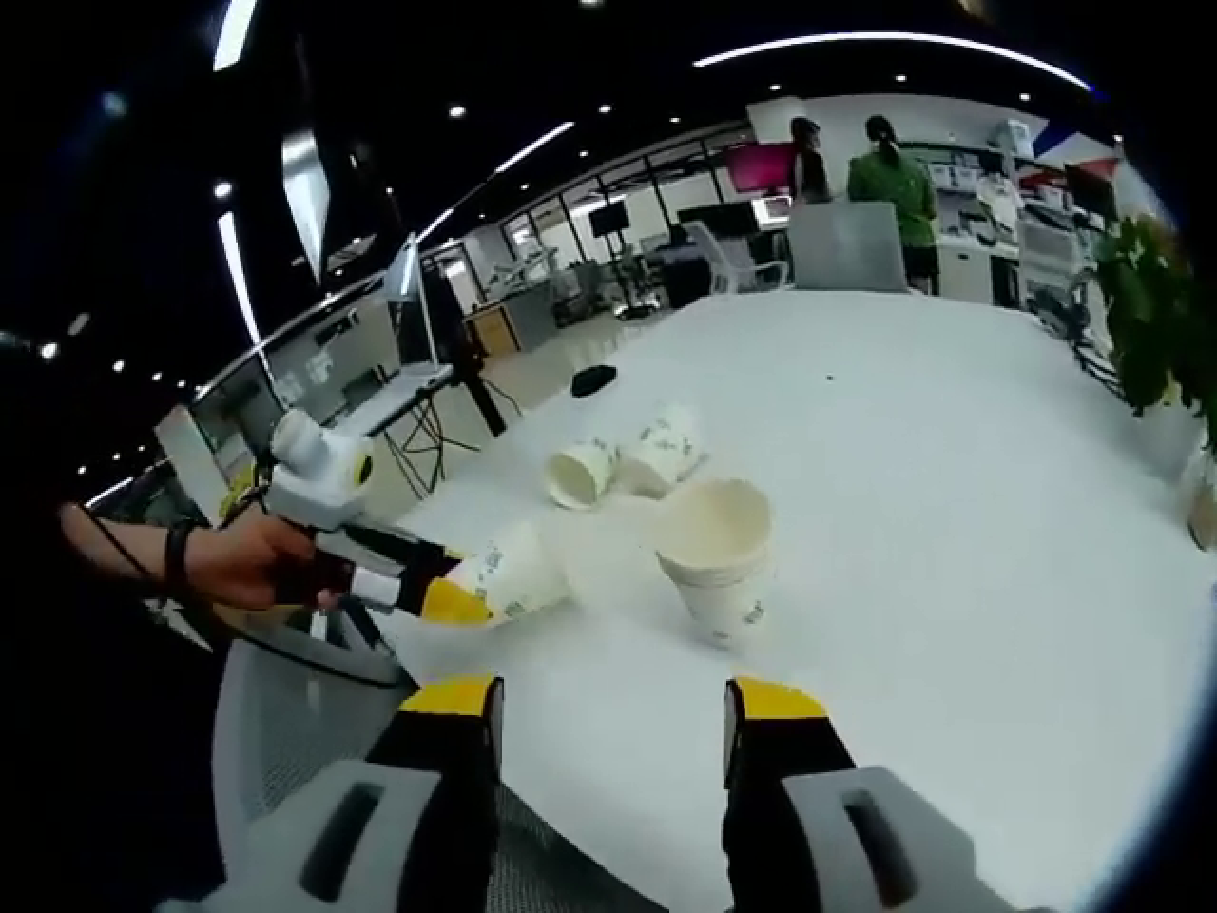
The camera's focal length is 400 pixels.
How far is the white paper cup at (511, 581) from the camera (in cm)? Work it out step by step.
Physical size ≈ 5.7 cm
Endpoints: (487, 547), (533, 610)
Size in pixels = √((533 − 487)² + (610 − 547)²) = 78 px
Distance = focal length × physical size / size in pixels = 400 × 5.7 / 78 = 29.2 cm
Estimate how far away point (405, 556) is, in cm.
29.4
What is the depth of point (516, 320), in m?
4.541
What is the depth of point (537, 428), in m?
0.666
